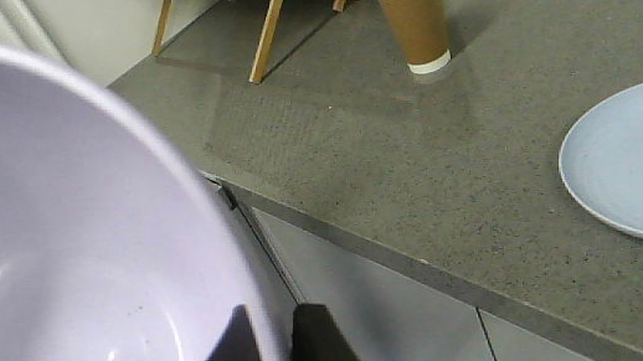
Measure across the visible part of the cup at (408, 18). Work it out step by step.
True size ≈ 7.4 cm
Edges: (388, 22), (443, 13)
Size in the image = √((443 - 388)² + (22 - 13)²) = 56 px
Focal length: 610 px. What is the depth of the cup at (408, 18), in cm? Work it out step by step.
Depth = focal length · true size / size in the image = 610 · 7.4 / 56 = 80.6 cm
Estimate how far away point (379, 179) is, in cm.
73.9
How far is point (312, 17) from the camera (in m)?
1.193
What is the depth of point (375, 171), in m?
0.754
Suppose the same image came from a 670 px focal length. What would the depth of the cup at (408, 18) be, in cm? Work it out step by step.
Depth = focal length · true size / size in the image = 670 · 7.4 / 56 = 88.5 cm
